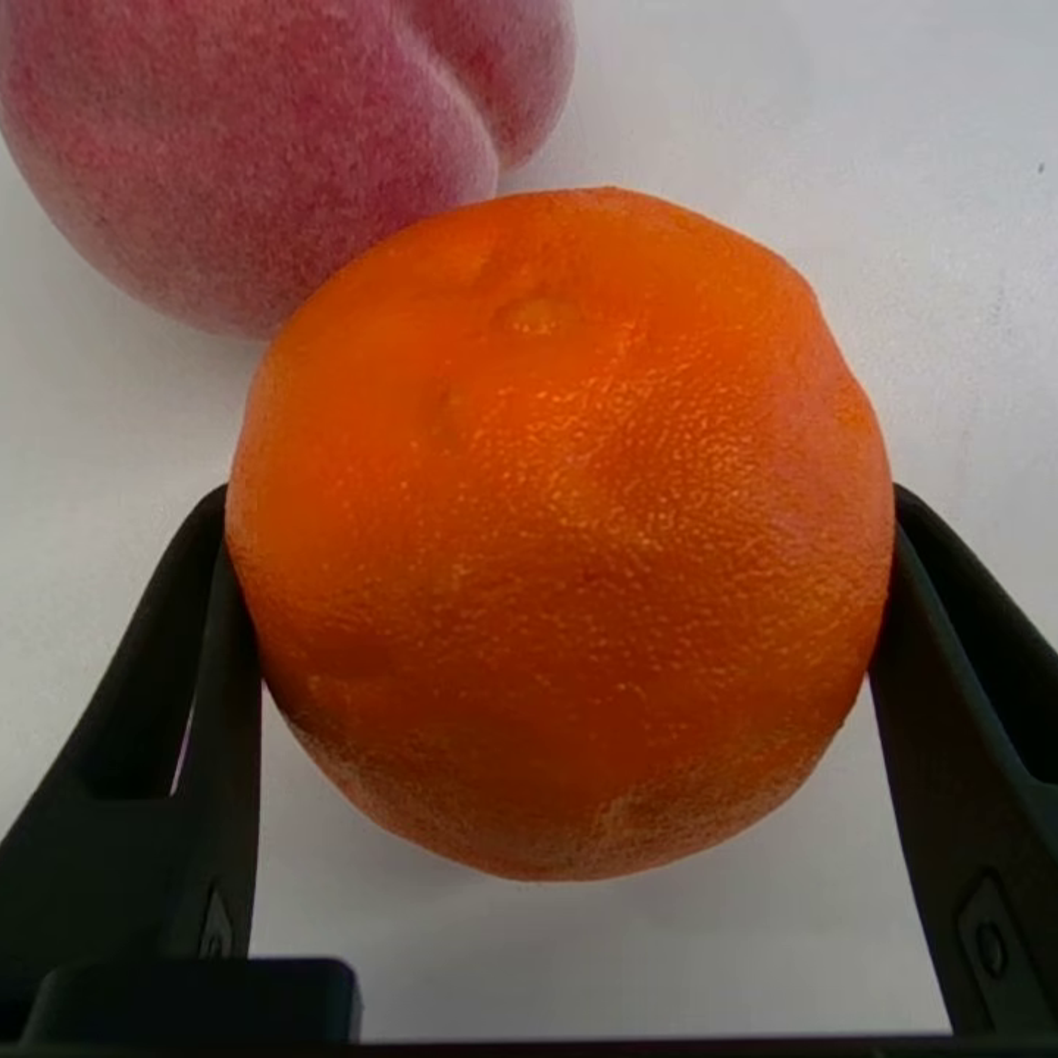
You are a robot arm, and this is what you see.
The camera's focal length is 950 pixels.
Suppose the peach gets towed away from the orange located at [562, 494]. Which side of the peach is at the back, right or left? Answer in JSON.
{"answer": "right"}
Reading the photo row by row from the top, which of the orange located at [562, 494] or the peach would you reach first? Answer in JSON.
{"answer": "the peach"}
If I stand where the camera is, which way do I move my hand to go from the peach to the orange located at [562, 494], right or left? Answer in JSON.
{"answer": "right"}
If the image were displayed upside down on a monitor, which of the peach or the orange located at [562, 494] would a viewer see further up the screen? Answer in JSON.
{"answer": "the orange"}
